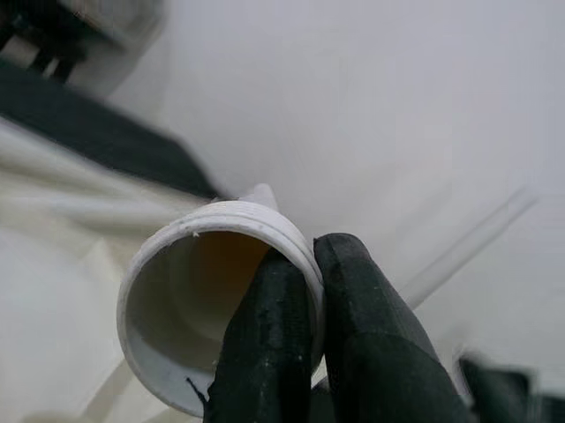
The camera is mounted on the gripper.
[request] Between the spot at pixel (448, 107) and the spot at pixel (168, 374), which is further from where the shot was taken? Answer in a sentence.
[reply] The spot at pixel (448, 107) sits farther back.
[request] Give me the depth of the spot at pixel (264, 19). Tell me briefly.
[reply] Looks like 890 mm.
[request] Give me the direct distance from the spot at pixel (448, 107) to the spot at pixel (168, 374). Answer in a sentence.
[reply] They're about 893 mm apart.
[request] Need to know the nearer one: the spot at pixel (283, 224) or the spot at pixel (193, 134). Answer in a sentence.
[reply] The closer one is the spot at pixel (283, 224).
[request] Report the depth value at the spot at pixel (326, 304). Tell me briefly.
[reply] Close to 74 mm.
[request] depth from camera for the spot at pixel (403, 216)
Tell me briefly.
[reply] Around 833 mm.
[request] Estimate the real-world distance between the spot at pixel (403, 216) and the spot at pixel (264, 19). Answer in a sentence.
[reply] That's roughly 594 mm.
